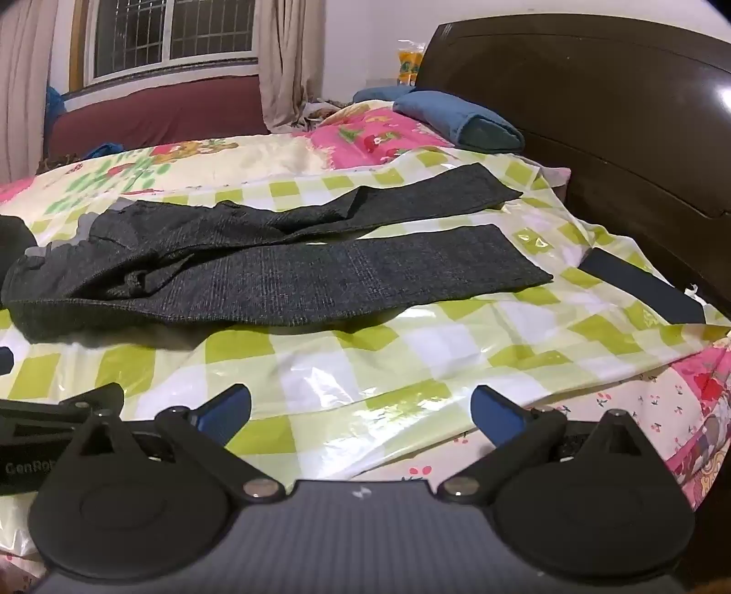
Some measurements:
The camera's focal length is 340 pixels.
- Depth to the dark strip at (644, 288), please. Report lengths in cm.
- I'd say 38.0 cm.
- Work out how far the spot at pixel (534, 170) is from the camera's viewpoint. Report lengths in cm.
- That's 65.4 cm.
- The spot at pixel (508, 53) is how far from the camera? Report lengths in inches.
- That's 29.5 in.
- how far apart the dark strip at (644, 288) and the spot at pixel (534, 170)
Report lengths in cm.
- That's roughly 39.6 cm.
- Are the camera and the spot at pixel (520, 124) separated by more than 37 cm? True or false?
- True.
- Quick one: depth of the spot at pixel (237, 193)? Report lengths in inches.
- Looks like 23.7 in.
